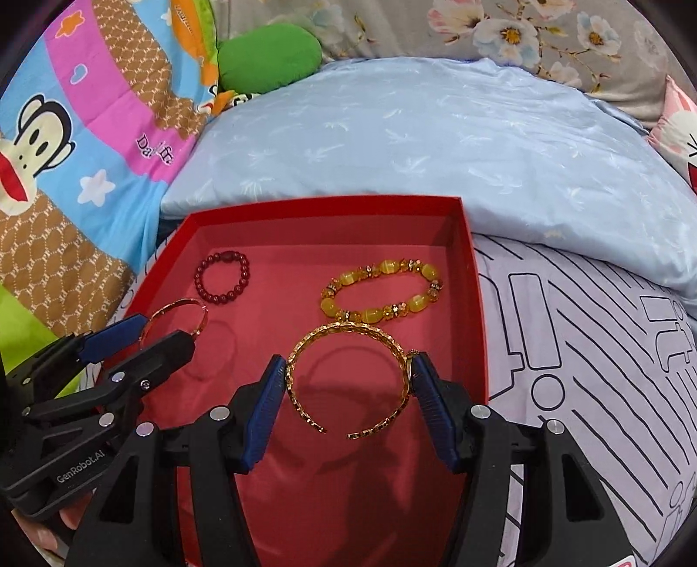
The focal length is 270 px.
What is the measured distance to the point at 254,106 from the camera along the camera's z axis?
1.614 feet

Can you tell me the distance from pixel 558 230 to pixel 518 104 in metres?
0.391

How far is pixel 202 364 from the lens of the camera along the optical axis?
0.176 metres

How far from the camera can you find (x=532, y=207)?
174 mm

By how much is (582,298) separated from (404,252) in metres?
0.153

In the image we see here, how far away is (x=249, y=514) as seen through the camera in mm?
110

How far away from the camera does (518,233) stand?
0.180 m

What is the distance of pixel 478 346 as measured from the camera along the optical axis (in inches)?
4.39

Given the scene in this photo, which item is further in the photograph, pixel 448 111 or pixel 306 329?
pixel 448 111

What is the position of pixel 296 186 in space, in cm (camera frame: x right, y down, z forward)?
(-4.9, -9.7, 22.8)

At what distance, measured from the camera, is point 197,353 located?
0.183 meters

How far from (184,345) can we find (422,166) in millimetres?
232

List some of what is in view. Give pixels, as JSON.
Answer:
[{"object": "open chain cuff", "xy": [349, 380]}, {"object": "bed", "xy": [588, 349]}]

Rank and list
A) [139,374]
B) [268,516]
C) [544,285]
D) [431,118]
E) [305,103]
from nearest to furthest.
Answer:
[139,374]
[268,516]
[544,285]
[431,118]
[305,103]

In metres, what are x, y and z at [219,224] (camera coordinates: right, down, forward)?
(-0.121, -0.064, 0.224)

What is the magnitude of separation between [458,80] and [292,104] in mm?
386

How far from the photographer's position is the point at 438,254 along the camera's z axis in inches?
7.76

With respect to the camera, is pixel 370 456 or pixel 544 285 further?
pixel 544 285
